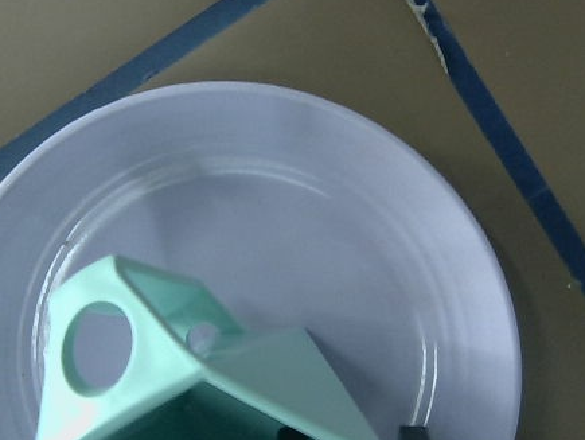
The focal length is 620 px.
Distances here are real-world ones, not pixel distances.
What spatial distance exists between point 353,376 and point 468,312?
0.159 feet

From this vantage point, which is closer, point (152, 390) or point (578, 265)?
point (152, 390)

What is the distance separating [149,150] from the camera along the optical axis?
22.1 cm

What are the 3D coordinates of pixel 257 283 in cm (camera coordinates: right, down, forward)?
(-1.3, 2.3, 23.1)

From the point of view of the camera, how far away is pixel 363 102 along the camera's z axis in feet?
0.75

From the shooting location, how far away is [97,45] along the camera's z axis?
0.23 m

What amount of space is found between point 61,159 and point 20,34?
0.06 meters

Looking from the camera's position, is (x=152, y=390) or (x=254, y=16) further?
(x=254, y=16)

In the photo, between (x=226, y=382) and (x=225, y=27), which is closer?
(x=226, y=382)

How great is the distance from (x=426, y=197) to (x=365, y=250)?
0.104 ft

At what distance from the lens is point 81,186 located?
22.3 cm

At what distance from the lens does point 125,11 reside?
23.2 centimetres

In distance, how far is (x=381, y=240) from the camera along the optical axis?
0.736 ft

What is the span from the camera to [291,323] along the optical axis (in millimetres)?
231

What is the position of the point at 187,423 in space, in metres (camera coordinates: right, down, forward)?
(-0.038, 0.073, 0.224)

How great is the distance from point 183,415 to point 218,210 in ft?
0.25

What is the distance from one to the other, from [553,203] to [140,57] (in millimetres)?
161

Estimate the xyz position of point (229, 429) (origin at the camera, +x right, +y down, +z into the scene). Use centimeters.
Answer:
(-2.3, 7.7, 22.6)

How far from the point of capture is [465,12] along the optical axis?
0.23m

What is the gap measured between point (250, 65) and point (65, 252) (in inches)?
3.79

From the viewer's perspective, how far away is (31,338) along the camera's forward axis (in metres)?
0.23
